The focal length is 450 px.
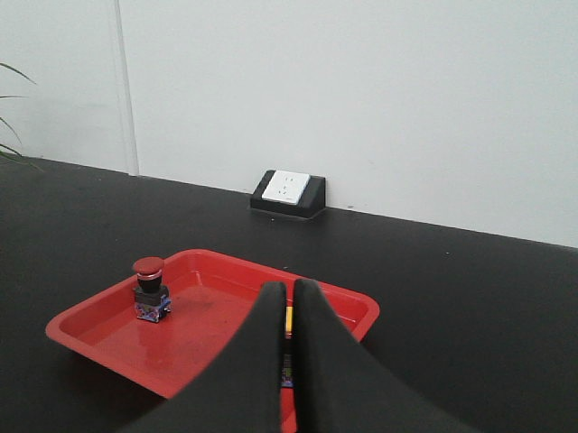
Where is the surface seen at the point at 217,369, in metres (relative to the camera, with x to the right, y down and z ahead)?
(-0.012, 0.028, 0.076)

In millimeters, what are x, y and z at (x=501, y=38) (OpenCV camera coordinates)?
(361, -278, 759)

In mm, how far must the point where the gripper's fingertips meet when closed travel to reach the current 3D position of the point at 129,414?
392

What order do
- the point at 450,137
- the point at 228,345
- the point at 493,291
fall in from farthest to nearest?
1. the point at 450,137
2. the point at 493,291
3. the point at 228,345

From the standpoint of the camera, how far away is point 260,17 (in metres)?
0.946

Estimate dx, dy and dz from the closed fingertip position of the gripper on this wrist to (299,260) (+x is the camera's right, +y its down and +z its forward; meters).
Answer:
(0.019, 0.068, 0.629)

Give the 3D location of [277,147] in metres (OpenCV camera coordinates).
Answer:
(-0.024, -0.126, 1.024)

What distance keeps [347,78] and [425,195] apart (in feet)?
0.930

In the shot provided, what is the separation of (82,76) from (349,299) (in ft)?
3.405

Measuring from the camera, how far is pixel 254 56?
981mm

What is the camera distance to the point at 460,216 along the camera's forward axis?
881mm

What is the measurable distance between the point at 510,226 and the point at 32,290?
0.816 m

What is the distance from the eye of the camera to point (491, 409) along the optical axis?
442mm

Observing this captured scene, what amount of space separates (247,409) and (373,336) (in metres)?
0.517

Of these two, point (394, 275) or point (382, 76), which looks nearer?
point (394, 275)

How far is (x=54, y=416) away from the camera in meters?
0.434

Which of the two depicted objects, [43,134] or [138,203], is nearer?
[138,203]

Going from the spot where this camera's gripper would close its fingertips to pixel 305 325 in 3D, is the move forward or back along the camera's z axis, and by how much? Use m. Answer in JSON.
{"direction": "back", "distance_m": 0.028}

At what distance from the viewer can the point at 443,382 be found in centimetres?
47.7

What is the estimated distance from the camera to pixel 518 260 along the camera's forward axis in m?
0.754

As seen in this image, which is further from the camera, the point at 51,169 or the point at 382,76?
the point at 51,169

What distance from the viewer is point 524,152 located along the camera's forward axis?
79.5 cm

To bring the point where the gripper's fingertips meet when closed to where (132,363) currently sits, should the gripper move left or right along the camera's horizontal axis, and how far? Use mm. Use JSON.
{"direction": "left", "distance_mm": 173}

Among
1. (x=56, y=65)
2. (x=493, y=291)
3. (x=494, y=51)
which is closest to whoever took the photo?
(x=493, y=291)

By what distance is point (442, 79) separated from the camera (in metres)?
0.820

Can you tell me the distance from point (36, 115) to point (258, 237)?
953 millimetres

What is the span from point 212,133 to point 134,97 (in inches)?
10.16
